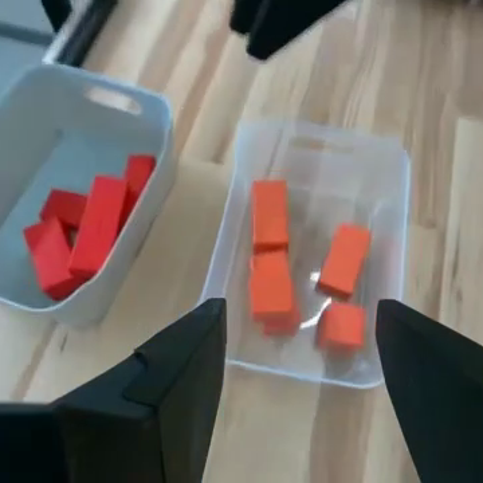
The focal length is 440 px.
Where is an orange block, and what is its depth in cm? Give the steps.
Location: (352, 239)
Edges: (331, 295), (357, 226)
Size in the image = √((357 - 331)² + (295 - 226)²) = 74 px
Physical size ≈ 6.6 cm
Depth = focal length × physical size / size in the image = 440 × 6.6 / 74 = 39.2 cm
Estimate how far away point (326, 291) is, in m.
0.373
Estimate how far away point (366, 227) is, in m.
0.403
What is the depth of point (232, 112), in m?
0.450
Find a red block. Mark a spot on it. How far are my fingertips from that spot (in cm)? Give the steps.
Where the fingertips would meet: pixel (310, 321), depth ≈ 11.0 cm
Red block: pixel (108, 196), depth ≈ 36.5 cm
Forward = object depth - fingertip depth = 36.5 - 11.0 = 25.5 cm
Right of the fingertips ≈ -14.7 cm
Down from the fingertips ≈ -6.0 cm
Straight-line distance = √(forward² + right² + down²) = √(25.5² + (-14.7)² + (-6.0)²) = 30.0 cm
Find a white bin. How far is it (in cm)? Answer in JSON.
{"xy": [54, 138], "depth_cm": 41.5}
